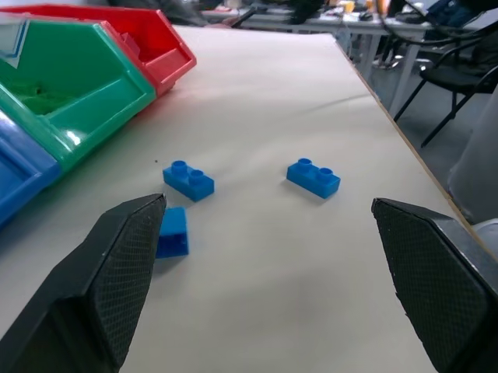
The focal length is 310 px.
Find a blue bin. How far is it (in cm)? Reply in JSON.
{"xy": [28, 169], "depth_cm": 14.3}
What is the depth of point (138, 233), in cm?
7.7
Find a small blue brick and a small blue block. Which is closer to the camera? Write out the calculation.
Small blue brick: pixel (173, 240), depth: about 14.5 cm
Small blue block: pixel (320, 182), depth: about 19.8 cm
Comparison: 14.5 < 19.8
Answer: small blue brick
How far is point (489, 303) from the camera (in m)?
0.056
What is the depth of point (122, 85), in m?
0.233
